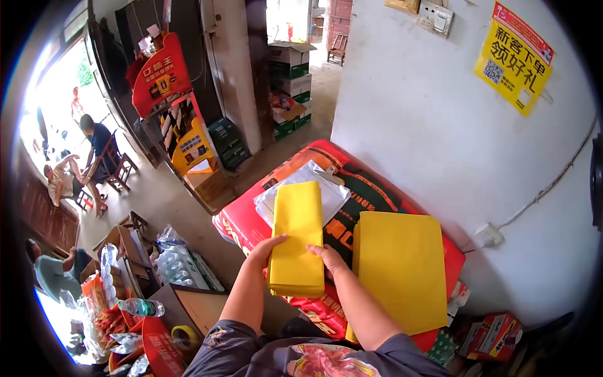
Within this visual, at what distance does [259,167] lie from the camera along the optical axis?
1.710 m

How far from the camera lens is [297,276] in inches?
17.58

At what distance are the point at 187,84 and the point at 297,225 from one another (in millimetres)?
879

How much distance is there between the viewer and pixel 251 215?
677 millimetres

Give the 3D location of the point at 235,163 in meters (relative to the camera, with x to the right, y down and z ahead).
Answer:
(-0.720, -0.189, 1.720)

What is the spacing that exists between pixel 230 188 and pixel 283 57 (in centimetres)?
118.5

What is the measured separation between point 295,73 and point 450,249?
1.808 meters

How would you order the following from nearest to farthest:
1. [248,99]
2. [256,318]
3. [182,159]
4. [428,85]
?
[256,318]
[428,85]
[182,159]
[248,99]

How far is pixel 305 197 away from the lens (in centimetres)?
59.6

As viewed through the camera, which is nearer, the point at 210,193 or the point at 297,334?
the point at 297,334

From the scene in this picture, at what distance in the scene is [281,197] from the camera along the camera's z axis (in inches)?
24.06

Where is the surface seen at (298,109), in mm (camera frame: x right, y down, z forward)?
(-123, -667, 1676)

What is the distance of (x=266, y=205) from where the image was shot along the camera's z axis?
68.3 cm

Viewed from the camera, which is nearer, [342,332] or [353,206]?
[342,332]

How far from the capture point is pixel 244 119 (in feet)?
4.869

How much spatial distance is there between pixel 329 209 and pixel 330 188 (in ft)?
0.301

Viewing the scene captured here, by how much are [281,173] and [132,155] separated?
2.099 meters

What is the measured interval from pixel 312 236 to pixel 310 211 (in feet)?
0.256

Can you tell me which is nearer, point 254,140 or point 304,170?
point 304,170

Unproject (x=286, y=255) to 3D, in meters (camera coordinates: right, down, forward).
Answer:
(-0.070, 0.195, 0.493)

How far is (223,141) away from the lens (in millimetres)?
1661

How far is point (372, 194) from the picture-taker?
2.431 ft

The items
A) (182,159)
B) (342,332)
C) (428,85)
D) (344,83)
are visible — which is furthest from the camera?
(182,159)
